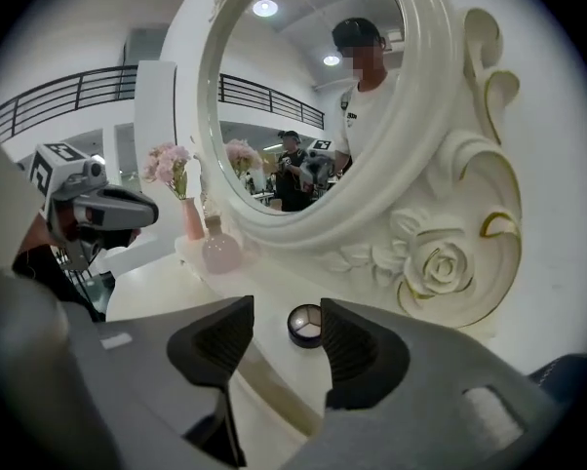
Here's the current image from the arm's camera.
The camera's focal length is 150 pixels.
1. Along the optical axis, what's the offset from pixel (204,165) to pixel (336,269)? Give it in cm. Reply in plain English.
I'd say -14.2cm.
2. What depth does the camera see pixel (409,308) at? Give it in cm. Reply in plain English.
Its depth is about 12.6cm.
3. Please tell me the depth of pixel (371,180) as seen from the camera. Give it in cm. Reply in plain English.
The depth is 11.6cm.
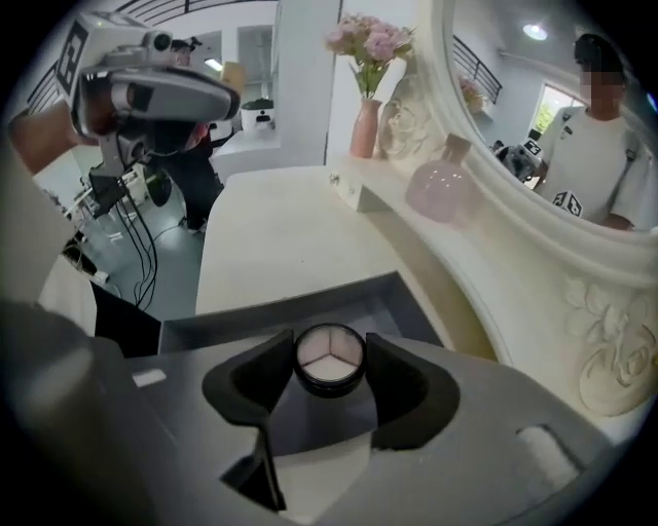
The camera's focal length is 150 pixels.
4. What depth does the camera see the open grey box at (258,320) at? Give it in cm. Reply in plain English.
Its depth is about 15.7cm.
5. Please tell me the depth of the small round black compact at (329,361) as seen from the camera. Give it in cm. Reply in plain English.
The depth is 8.3cm.
